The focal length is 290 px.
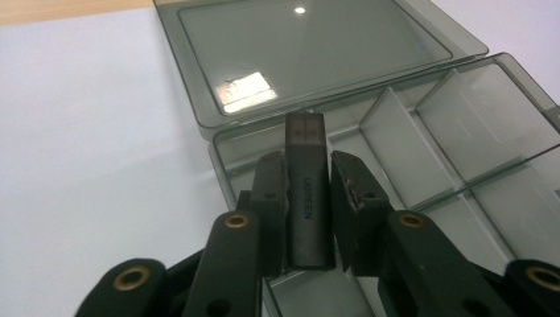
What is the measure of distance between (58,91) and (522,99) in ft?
0.93

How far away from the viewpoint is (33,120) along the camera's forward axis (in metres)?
0.16

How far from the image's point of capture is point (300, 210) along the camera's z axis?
0.09 m

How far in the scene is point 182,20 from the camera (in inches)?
8.06

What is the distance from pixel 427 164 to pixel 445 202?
2.0 cm

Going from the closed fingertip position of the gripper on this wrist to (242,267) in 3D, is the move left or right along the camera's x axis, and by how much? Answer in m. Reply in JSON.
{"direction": "left", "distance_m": 0.017}

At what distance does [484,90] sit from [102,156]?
247 mm

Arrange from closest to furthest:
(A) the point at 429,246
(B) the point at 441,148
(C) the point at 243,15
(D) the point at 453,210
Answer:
(A) the point at 429,246, (D) the point at 453,210, (B) the point at 441,148, (C) the point at 243,15

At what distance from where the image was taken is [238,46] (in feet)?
0.67

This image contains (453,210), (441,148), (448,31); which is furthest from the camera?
(448,31)

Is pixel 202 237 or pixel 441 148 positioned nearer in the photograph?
pixel 202 237

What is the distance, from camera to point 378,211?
73 millimetres

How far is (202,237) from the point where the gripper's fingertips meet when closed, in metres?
0.07

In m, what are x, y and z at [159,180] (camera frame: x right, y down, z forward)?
(-0.066, 0.012, 0.155)

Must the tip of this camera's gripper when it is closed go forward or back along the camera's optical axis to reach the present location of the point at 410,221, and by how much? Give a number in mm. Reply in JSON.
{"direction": "back", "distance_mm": 42}

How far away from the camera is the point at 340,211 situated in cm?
8.6

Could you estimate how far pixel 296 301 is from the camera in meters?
0.14

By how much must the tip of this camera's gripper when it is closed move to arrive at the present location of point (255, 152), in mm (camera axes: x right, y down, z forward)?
(-24, -11, 55)

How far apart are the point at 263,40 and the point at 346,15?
0.08m

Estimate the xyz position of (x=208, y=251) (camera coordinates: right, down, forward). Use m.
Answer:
(-0.015, 0.020, 0.061)

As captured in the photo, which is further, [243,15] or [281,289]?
[243,15]

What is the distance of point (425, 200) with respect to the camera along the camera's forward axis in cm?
15.0

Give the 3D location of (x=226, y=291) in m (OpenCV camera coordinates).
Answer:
(-0.010, 0.024, 0.051)

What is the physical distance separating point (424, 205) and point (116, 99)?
18.6 centimetres

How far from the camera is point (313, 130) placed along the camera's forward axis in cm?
11.5

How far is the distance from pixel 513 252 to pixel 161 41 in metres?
0.26

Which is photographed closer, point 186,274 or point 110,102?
point 186,274
